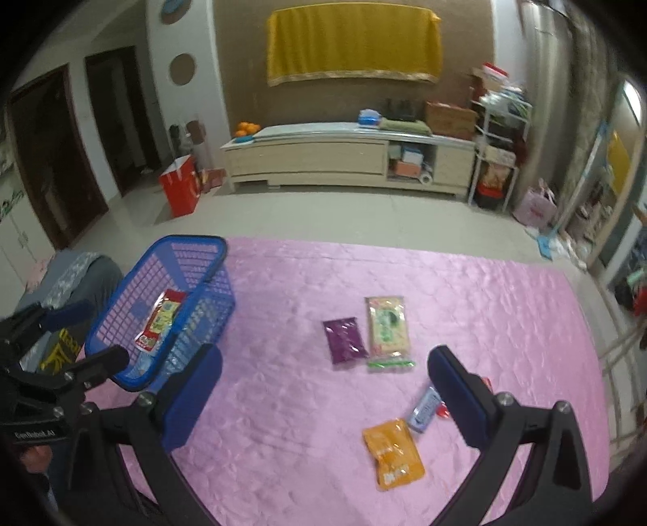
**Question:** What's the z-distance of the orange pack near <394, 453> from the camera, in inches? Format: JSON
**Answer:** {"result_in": 9.6}

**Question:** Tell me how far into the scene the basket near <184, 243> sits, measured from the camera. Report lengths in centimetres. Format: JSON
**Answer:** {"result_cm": 38.3}

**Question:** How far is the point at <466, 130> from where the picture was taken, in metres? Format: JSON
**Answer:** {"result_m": 1.187}

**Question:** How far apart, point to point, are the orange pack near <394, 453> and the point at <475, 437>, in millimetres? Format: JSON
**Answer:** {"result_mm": 256}

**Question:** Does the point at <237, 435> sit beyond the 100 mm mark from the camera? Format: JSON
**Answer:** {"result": true}

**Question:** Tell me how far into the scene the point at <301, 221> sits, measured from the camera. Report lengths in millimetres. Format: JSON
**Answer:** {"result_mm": 1387}

